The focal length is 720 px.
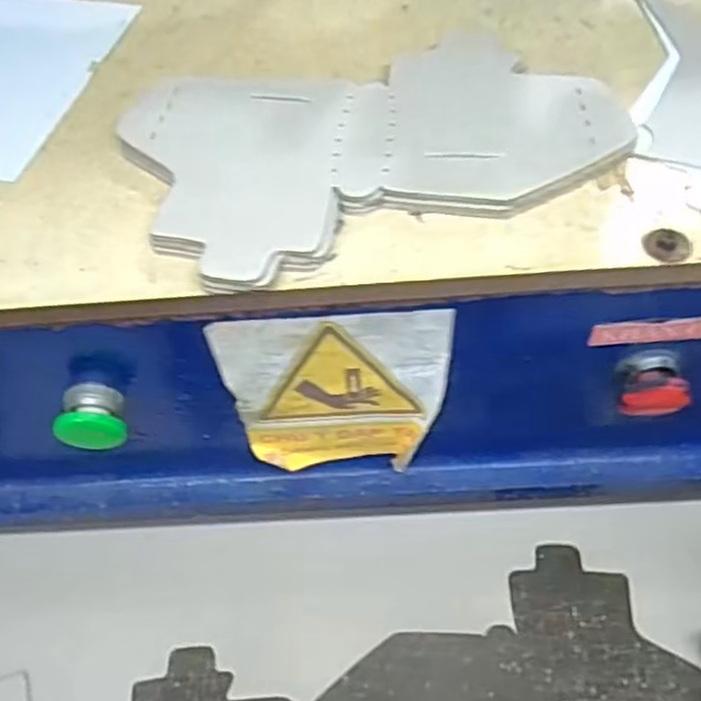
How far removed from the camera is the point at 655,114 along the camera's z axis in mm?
430

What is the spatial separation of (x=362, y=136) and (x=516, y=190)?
3.79 inches

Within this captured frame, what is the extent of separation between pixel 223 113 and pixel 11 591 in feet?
1.481

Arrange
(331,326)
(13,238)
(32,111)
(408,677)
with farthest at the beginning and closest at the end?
(408,677)
(32,111)
(13,238)
(331,326)

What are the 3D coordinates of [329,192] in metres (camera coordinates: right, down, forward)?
(-0.011, -0.087, 0.397)

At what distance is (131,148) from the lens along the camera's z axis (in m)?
0.435

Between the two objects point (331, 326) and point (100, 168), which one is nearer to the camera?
point (331, 326)

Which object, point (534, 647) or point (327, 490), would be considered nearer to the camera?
point (327, 490)

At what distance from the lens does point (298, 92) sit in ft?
1.476

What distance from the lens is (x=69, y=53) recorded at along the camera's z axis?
506 millimetres

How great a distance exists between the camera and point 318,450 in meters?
0.491

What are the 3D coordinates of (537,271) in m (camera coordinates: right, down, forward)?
(0.096, -0.041, 0.371)

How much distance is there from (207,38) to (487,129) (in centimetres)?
22.1

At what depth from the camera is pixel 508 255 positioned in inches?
14.89

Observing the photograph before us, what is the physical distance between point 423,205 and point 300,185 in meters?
0.069

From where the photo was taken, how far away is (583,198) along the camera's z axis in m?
0.397

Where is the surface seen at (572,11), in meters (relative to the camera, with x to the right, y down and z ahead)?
(0.153, -0.234, 0.497)

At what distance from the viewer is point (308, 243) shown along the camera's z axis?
37.8 cm

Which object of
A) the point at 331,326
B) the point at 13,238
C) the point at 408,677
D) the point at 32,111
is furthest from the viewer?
the point at 408,677

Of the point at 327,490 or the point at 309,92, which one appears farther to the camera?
the point at 327,490

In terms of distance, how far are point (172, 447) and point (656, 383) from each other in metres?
0.310

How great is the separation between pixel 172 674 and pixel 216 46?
18.90 inches

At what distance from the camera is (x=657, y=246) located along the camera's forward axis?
37.2cm
